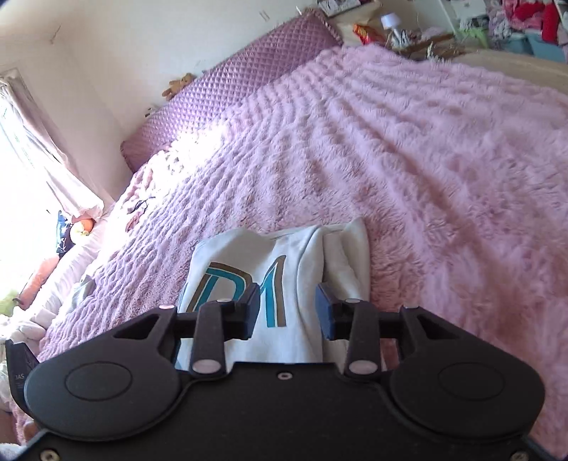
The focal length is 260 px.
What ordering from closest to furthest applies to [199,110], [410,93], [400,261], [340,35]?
1. [400,261]
2. [410,93]
3. [340,35]
4. [199,110]

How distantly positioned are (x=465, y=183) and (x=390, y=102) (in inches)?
14.58

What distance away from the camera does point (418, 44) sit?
921 millimetres

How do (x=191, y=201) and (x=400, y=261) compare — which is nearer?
(x=400, y=261)

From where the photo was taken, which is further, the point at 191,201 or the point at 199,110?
the point at 199,110

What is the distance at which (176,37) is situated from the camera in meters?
1.653

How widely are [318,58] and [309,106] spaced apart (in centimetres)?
67.9

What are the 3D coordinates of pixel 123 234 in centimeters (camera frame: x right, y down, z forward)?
(-79.7, 2.9, 113.6)

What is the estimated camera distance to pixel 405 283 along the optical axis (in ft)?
0.628

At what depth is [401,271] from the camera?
0.203 metres

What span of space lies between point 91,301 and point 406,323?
93.3cm

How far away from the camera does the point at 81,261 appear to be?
4.016 ft

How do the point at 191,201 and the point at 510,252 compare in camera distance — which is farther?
the point at 191,201

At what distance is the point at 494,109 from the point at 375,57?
3.267ft

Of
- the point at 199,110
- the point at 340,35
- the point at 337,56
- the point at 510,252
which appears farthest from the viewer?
the point at 199,110

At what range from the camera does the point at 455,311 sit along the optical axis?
0.144 meters

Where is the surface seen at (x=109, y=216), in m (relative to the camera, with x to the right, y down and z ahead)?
(-1.212, -0.080, 1.539)

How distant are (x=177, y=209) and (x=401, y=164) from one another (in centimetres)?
77.1

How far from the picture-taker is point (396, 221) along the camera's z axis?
0.805ft

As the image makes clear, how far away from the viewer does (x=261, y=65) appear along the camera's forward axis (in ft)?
5.303

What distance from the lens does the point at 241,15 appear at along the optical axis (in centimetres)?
157.9

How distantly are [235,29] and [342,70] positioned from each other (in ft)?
3.777

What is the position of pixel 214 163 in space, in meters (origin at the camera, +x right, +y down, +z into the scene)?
(-0.295, -0.272, 1.056)
